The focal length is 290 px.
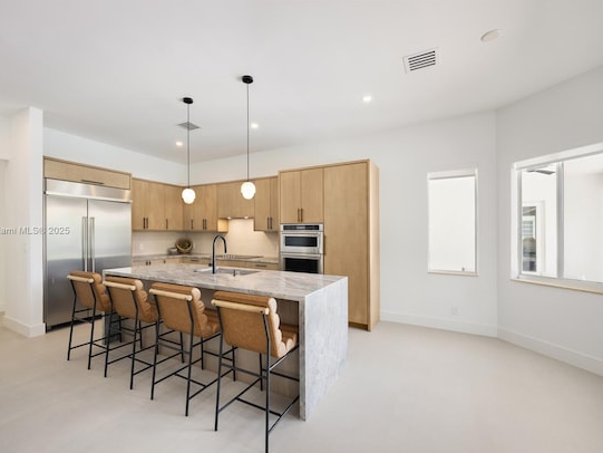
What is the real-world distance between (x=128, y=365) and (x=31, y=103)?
3358mm

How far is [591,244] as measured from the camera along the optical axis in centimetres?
326

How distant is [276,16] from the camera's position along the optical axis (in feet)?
7.07

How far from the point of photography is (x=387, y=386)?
8.54 feet

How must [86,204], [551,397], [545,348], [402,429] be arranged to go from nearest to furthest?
[402,429], [551,397], [545,348], [86,204]

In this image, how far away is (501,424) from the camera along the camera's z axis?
2139 mm

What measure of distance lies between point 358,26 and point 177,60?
5.28 ft

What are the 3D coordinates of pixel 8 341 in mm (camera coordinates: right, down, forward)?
(-3639, 1431, 3354)

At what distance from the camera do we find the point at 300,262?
453 cm

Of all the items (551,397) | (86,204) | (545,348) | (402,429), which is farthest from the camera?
(86,204)

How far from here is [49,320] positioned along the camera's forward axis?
3.74 meters

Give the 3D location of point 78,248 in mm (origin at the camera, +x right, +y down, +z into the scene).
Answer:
(-3294, 322, 4078)

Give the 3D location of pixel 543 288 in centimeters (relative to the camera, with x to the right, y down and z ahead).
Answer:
(272, 70, 347)

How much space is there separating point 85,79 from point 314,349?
3.47 meters

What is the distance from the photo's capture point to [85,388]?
2.39 meters

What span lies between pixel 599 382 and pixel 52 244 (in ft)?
20.7

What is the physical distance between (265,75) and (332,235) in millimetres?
2304

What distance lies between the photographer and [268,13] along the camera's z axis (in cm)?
213

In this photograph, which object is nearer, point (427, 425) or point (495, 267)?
point (427, 425)

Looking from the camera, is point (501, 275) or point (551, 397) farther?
point (501, 275)

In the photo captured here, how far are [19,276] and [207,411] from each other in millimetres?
3580

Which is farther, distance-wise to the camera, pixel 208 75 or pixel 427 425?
pixel 208 75

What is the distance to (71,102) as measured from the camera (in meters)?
3.38
